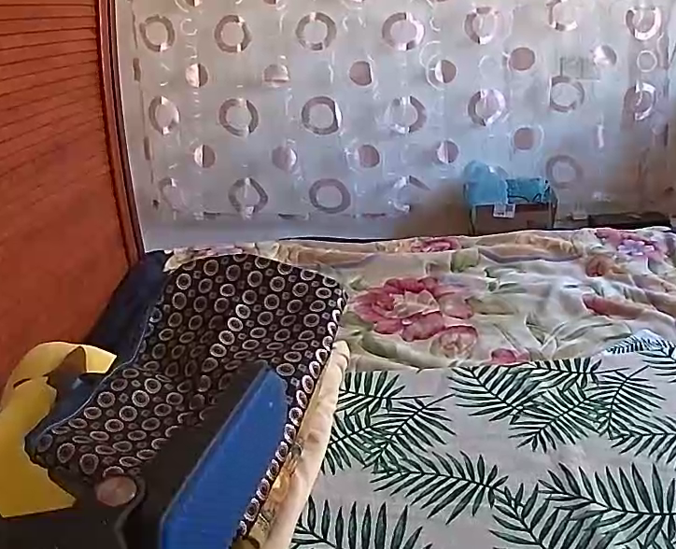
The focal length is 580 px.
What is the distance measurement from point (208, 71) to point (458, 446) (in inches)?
75.25

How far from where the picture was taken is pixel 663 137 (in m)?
1.973

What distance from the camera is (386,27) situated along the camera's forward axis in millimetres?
1933

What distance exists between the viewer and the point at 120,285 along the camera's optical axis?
128.7 cm

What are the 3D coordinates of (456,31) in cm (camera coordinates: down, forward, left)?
(-87.3, 191.8, -39.7)

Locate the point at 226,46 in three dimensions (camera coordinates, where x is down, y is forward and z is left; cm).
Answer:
(-81.8, 200.4, 44.6)

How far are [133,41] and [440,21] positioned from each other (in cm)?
117.5

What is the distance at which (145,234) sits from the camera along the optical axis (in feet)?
7.643

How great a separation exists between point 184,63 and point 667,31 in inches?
73.04

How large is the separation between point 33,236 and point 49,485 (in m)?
0.563

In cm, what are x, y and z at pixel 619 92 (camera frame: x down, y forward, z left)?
(-69.0, 192.2, -104.4)

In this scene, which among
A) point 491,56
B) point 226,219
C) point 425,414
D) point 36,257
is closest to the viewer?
point 425,414

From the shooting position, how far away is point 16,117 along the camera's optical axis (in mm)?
867

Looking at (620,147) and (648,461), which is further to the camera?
(620,147)

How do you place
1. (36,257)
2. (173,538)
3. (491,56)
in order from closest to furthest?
(173,538), (36,257), (491,56)

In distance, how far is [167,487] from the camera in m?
0.084

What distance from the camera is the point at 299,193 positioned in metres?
2.207

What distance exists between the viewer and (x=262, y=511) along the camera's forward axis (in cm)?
37.6

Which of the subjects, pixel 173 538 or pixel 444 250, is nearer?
pixel 173 538

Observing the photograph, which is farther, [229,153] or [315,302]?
[229,153]

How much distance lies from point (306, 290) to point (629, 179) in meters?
1.949

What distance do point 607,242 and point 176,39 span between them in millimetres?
1669

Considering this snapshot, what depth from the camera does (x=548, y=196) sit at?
199.0 cm
